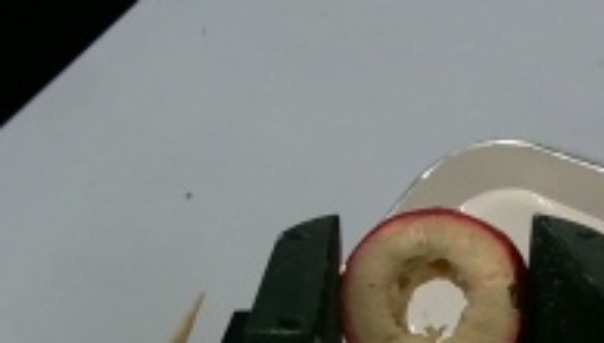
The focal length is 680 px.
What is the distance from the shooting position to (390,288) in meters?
0.083

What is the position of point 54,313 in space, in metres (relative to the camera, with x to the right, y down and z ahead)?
(-0.112, 0.065, 0.319)

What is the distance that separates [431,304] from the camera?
214 millimetres

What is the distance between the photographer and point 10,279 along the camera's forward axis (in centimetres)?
35.5

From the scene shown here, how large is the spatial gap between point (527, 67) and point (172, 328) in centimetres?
17.6

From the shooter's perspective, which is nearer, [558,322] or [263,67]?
[558,322]

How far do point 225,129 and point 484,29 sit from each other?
135 mm

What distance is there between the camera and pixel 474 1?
31.2 cm

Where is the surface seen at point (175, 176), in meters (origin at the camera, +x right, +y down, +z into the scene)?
(-0.061, 0.003, 0.342)

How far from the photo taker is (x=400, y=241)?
8.3 centimetres

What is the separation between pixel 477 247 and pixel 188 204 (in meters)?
0.251

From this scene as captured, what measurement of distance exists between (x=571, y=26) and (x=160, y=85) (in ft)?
0.779

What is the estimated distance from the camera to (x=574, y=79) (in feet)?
0.821

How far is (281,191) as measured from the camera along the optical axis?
29.3cm

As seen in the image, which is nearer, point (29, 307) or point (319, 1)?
point (29, 307)

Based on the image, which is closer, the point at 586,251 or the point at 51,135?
the point at 586,251

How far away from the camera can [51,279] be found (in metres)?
0.338

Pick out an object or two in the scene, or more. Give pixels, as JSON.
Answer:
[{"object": "cored red fruit ring", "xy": [431, 307]}]
